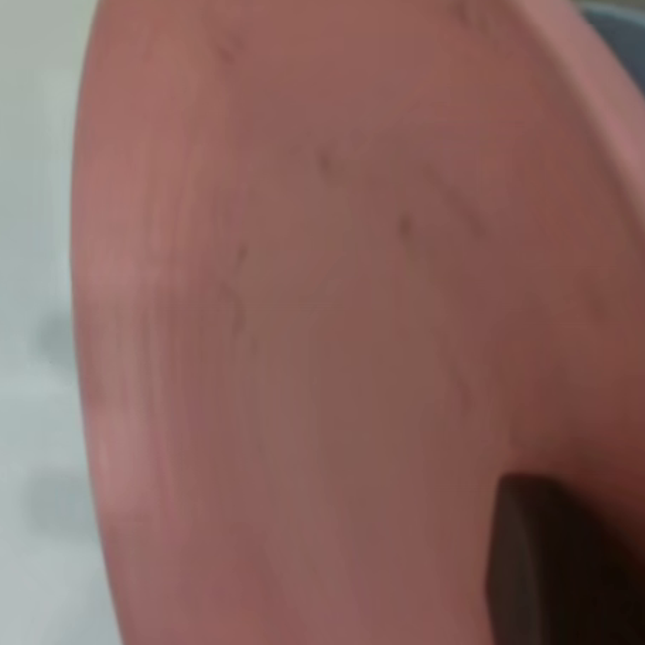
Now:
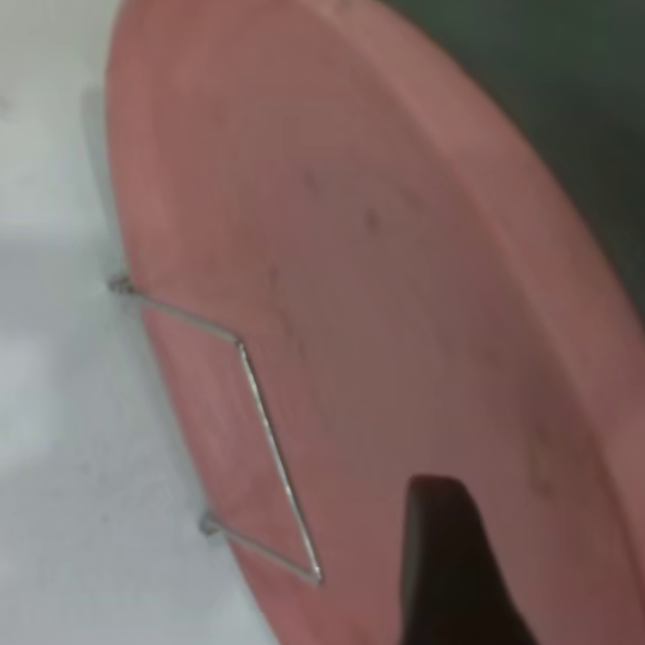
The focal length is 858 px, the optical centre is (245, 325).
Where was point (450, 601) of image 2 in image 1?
on the gripper
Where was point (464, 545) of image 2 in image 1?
on the gripper
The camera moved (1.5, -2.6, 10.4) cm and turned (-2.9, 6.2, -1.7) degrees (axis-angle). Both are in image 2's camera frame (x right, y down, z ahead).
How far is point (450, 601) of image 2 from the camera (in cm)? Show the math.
In image 1: it moves with the camera, so can't triangulate
Depth ≈ 9.1 cm
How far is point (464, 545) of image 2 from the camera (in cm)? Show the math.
In image 1: it moves with the camera, so can't triangulate
Depth ≈ 10.3 cm
